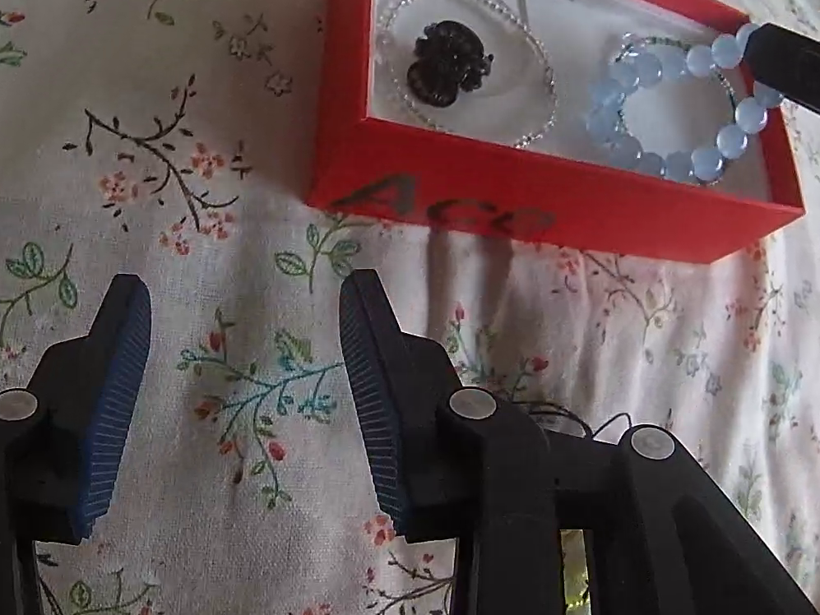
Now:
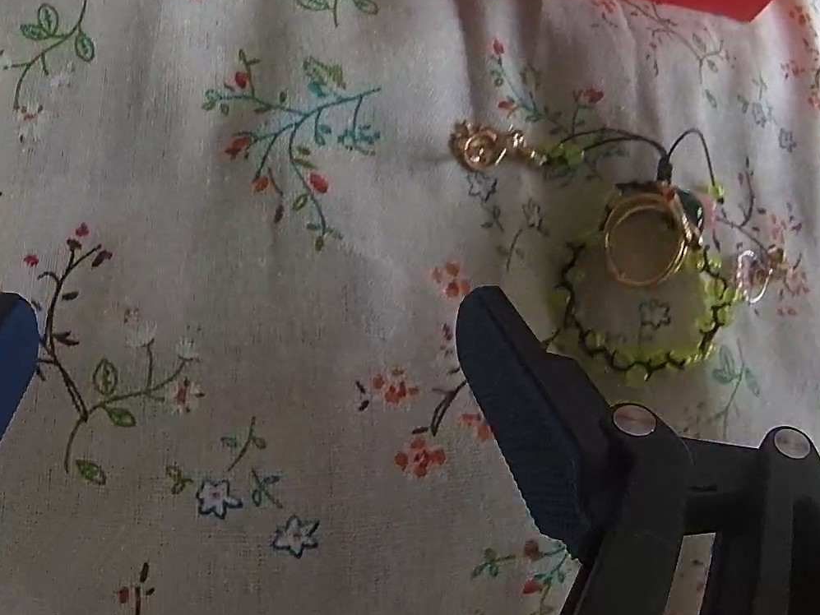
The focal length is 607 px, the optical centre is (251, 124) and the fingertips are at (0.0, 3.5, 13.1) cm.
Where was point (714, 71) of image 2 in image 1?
[658, 328]
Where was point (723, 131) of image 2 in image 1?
[653, 384]
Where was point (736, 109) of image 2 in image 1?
[671, 362]
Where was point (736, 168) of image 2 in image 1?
[658, 418]
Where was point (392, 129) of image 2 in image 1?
[349, 400]
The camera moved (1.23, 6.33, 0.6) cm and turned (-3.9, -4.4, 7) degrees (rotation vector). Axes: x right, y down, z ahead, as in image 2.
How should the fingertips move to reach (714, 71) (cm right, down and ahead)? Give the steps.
Match in image 1: (658, 328)
Lens distortion: too large to triangulate
Depth by eye ≈ 16.8 cm
Right of the camera ≈ 16.4 cm
Down from the camera ≈ -1.9 cm
Offset = (right, down, depth) - fingertips = (16.4, -1.9, 16.8) - (0.0, 3.5, 13.1) = (16.4, -5.4, 3.7) cm
Between the fingers? no
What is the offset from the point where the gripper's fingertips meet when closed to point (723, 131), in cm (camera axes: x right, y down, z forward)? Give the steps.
Match in image 1: (653, 384)
Lens distortion: too large to triangulate
Depth by eye ≈ 15.8 cm
Right of the camera ≈ 15.8 cm
Down from the camera ≈ 0.2 cm
Offset = (right, down, depth) - fingertips = (15.8, 0.2, 15.8) - (0.0, 3.5, 13.1) = (15.8, -3.3, 2.7) cm
Between the fingers? no
